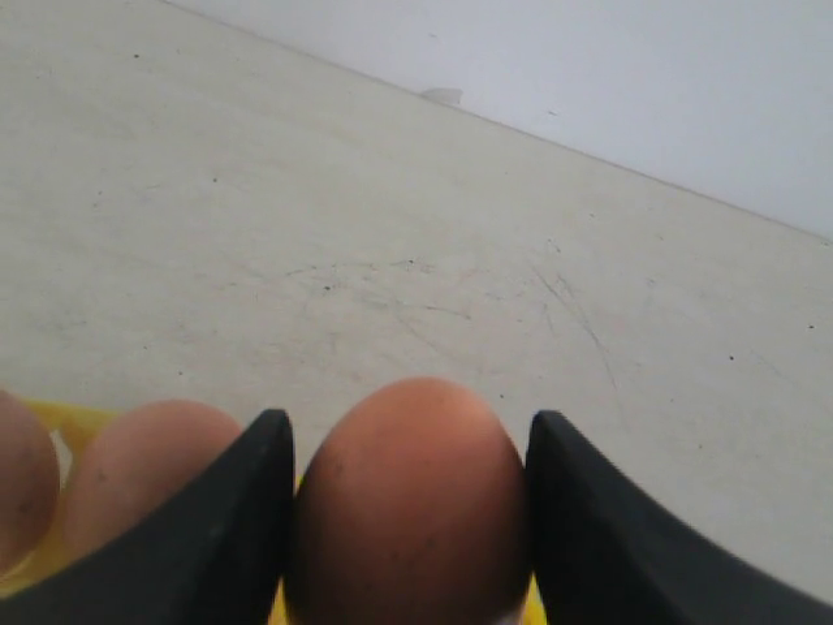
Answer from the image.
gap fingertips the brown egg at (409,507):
2.4 cm.
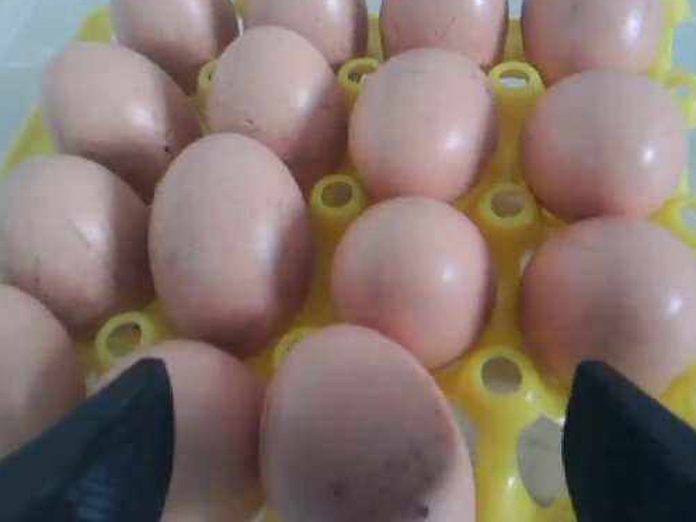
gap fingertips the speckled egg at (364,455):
1.6 cm.
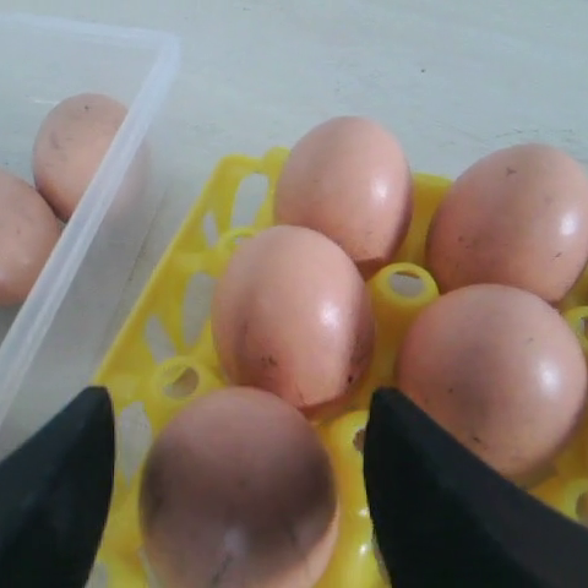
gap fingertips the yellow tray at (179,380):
3.2 cm.
